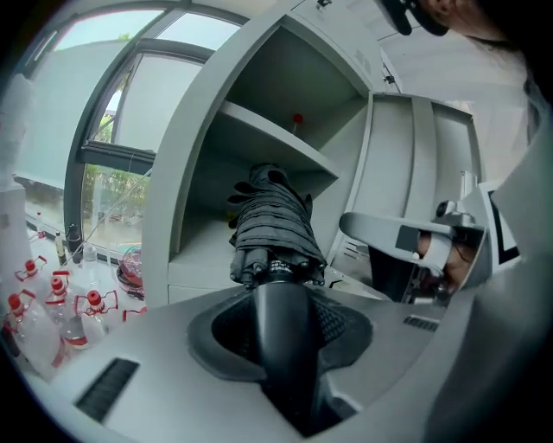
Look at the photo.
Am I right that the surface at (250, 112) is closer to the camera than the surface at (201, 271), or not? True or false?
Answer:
false
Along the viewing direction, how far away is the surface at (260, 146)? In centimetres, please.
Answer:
roughly 24.5 cm
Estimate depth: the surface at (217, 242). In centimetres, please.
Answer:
roughly 20.7 cm
